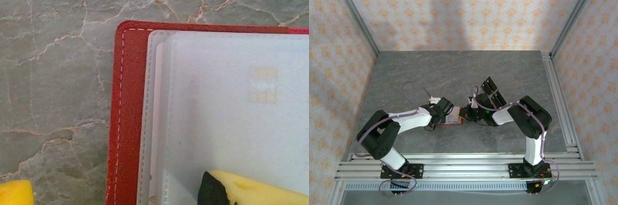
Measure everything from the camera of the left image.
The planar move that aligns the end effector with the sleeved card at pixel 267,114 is 46 mm to the right and 23 mm up.
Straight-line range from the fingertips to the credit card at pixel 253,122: 47 mm.
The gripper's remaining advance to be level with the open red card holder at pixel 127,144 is 17 mm.
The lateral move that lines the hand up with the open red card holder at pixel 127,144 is 4 mm to the right.
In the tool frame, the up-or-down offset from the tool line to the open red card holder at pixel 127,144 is 3 mm up.
